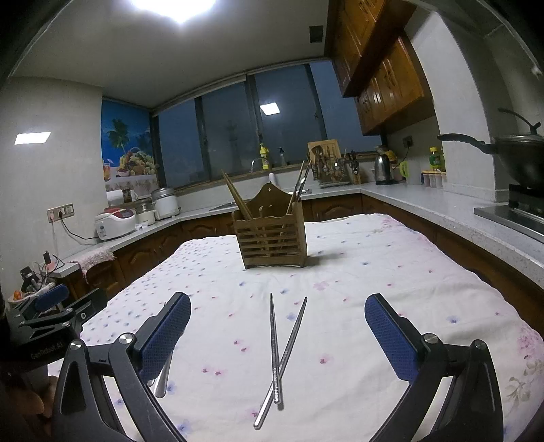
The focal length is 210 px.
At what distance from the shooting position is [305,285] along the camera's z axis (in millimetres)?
366

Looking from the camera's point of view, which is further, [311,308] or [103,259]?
[103,259]

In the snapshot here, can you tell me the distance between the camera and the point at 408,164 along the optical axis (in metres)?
1.098

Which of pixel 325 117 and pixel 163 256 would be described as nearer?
pixel 163 256

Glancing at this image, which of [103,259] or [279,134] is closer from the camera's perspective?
[103,259]

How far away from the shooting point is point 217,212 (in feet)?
5.071

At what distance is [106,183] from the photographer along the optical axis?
57.28 inches

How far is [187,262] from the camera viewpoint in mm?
605

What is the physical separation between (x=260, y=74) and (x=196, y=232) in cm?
187.2

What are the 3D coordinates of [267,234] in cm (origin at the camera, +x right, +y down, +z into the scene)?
(-1.9, 0.3, 45.5)

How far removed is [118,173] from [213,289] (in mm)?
2033

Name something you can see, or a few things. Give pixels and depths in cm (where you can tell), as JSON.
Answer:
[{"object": "kettle", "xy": [384, 168], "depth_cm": 131.4}, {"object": "stove", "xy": [520, 219]}]

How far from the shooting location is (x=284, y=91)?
190.2 cm

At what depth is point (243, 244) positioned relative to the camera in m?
0.480

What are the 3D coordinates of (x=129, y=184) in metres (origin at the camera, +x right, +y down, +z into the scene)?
(-1.547, -0.511, 1.773)

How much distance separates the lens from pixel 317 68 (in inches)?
69.14

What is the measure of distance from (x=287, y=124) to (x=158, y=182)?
5.564 feet

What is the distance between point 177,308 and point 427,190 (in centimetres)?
113.8
